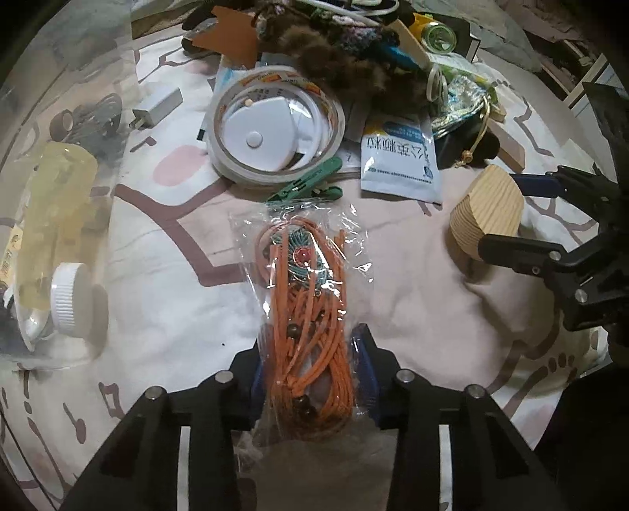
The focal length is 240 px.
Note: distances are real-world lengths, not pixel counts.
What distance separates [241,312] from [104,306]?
0.343 feet

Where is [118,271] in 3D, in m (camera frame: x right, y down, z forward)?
(-0.135, 0.002, 0.130)

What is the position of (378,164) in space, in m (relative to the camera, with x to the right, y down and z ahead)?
(0.045, -0.071, 0.149)

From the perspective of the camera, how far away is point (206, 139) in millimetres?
144

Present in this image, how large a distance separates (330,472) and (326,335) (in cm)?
8.3

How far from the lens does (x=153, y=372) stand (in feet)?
0.37

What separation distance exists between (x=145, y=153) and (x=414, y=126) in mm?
226

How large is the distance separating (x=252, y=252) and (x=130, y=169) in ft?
0.48

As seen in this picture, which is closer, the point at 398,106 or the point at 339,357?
the point at 339,357

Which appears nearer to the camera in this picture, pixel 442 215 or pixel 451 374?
pixel 451 374

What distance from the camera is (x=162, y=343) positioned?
0.394 feet

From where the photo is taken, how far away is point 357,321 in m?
0.13

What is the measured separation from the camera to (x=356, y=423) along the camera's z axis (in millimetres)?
110

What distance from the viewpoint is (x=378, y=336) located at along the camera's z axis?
0.13 metres

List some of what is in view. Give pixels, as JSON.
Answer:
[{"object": "clear bin", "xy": [59, 196]}]

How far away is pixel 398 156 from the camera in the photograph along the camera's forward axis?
0.494 feet

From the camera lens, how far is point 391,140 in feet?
0.49

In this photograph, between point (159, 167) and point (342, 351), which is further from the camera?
point (159, 167)
